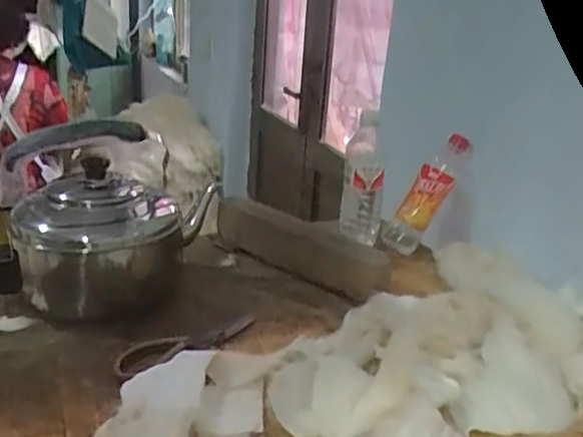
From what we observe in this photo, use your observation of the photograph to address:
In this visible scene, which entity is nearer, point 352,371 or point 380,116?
point 352,371

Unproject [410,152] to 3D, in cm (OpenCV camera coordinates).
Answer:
(20.1, -11.1, 103.9)

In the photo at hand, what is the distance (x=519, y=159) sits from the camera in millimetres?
1027

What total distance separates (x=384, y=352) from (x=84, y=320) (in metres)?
0.374

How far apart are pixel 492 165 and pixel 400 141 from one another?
0.164 meters

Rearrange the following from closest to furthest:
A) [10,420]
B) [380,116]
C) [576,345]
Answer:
1. [10,420]
2. [576,345]
3. [380,116]

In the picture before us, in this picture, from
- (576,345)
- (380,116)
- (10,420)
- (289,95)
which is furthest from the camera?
(289,95)

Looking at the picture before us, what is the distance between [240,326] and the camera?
772mm

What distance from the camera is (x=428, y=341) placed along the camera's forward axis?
2.210 feet

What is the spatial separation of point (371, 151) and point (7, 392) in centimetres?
66.9

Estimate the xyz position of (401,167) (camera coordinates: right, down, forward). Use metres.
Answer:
(0.187, -0.086, 1.043)

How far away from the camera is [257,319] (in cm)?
79.1

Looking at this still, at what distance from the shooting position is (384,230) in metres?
1.042

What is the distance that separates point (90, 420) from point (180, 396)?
0.088 meters

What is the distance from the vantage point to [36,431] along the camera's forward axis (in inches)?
22.92

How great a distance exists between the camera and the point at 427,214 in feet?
3.299

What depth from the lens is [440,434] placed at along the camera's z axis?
1.869 ft

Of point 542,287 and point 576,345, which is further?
point 542,287

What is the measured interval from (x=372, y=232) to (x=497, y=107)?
0.292 m

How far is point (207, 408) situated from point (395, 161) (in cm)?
57.3

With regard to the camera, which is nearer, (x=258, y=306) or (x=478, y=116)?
(x=258, y=306)

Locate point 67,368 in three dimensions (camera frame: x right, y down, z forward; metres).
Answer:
(-0.250, 0.167, 0.683)

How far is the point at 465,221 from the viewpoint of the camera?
1.084m
